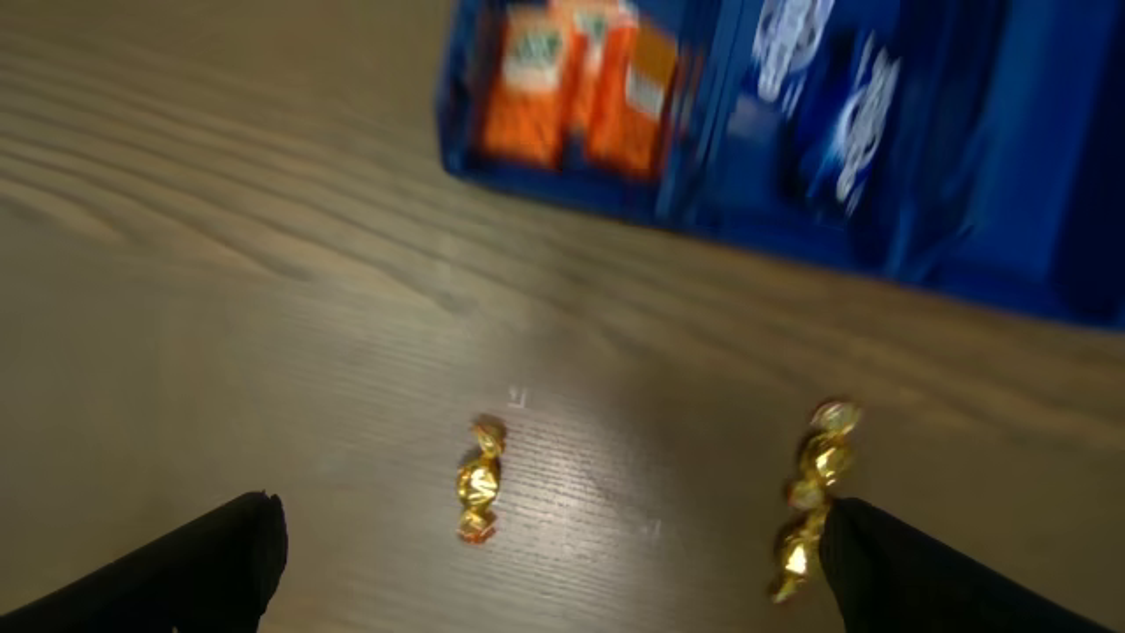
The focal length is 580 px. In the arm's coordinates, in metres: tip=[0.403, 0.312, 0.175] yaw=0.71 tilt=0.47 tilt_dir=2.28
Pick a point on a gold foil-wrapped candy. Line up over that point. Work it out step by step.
Gold foil-wrapped candy: pixel (479, 475)
Going straight down, the gripper lands at: (563, 376)
Gap right in the image ≈ -0.040 m
Gap up in the image ≈ -0.048 m
Image right, in the arm's axes = (cos(yaw), sin(yaw)) = (cos(0.71), sin(0.71)) = (0.758, 0.652)
Image up, in the arm's axes = (-sin(yaw), cos(yaw)) = (-0.652, 0.758)
Move = gap right × image right + gap up × image up = -0.040 × (0.758, 0.652) + (-0.048) × (-0.652, 0.758) = (0.001, -0.062) m
New position = tip + move = (0.403, 0.312) + (0.001, -0.062) = (0.404, 0.250) m
Length of the move = √(0.001² + (-0.062)²) = 0.062 m
Lined up to begin with (within 0.02 m)? 0.062 ≥ 0.02, so no
